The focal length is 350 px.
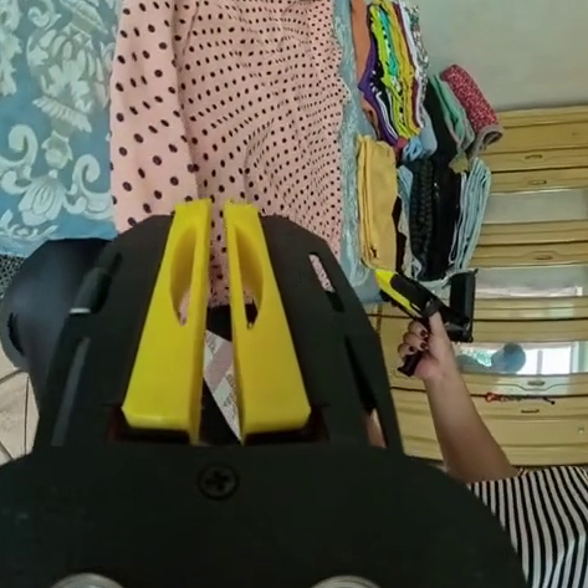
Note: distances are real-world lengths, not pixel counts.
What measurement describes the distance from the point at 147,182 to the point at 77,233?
75 millimetres

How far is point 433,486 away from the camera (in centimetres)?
5.9

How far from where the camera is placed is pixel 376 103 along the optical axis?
1.07 m

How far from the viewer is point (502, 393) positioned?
1.84 metres

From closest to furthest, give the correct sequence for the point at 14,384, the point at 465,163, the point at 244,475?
the point at 244,475 < the point at 14,384 < the point at 465,163

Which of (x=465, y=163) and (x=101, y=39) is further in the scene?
(x=465, y=163)

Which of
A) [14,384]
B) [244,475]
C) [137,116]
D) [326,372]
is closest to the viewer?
[244,475]

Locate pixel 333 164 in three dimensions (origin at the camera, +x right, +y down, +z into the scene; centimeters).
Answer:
(9.6, -28.4, 75.0)

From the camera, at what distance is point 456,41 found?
4.266ft

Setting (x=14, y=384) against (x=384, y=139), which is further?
(x=384, y=139)

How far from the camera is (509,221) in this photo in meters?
1.84

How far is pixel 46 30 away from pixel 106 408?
11.13 inches

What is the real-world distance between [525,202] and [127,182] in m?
2.18

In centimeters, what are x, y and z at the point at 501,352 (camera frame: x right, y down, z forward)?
(119.0, 37.3, 186.2)

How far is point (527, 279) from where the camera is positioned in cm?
180.8

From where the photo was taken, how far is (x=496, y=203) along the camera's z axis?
1864mm

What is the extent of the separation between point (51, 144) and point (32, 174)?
0.03 m

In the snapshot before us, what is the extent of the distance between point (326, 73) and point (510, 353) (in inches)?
72.35

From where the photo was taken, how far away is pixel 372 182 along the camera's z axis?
996mm

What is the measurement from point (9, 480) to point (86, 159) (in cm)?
24.6

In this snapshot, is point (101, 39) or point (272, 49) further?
point (272, 49)

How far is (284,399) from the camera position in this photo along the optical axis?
0.237 ft

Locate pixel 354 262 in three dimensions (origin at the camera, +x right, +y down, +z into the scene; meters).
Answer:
(0.163, -0.079, 0.935)
